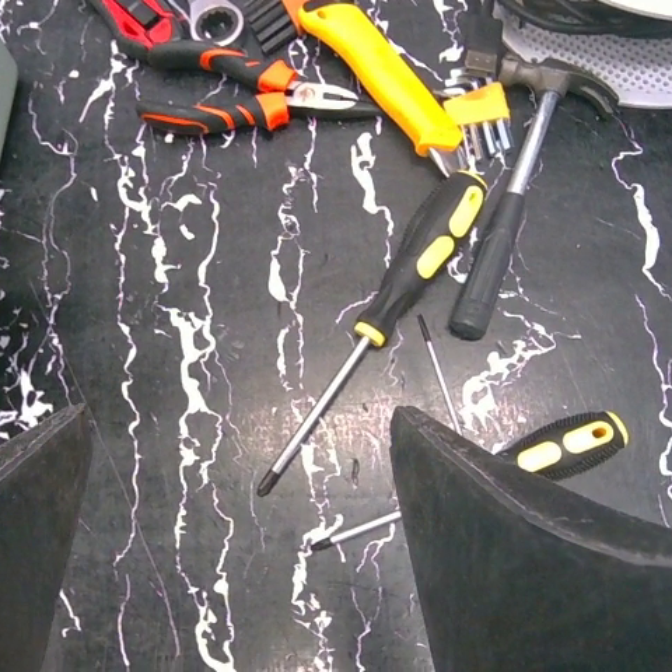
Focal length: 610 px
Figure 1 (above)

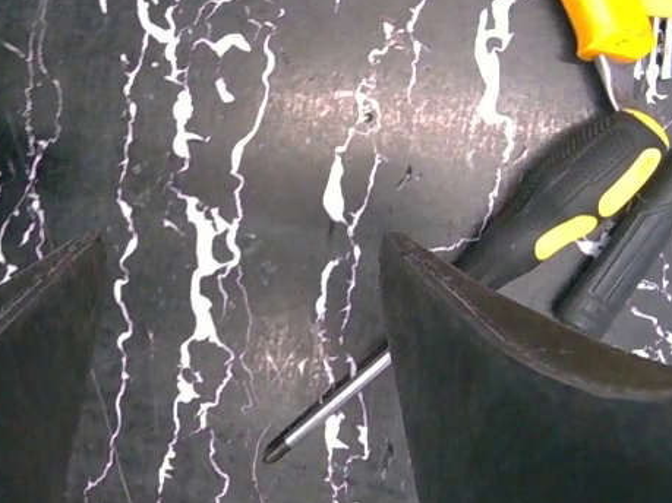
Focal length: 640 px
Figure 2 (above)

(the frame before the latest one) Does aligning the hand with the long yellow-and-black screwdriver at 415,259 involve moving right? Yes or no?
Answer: yes
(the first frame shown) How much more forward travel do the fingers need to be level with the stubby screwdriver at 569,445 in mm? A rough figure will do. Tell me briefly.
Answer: 57 mm along the approach axis.
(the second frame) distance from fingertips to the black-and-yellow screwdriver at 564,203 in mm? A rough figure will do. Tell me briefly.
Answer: I estimate 138 mm.
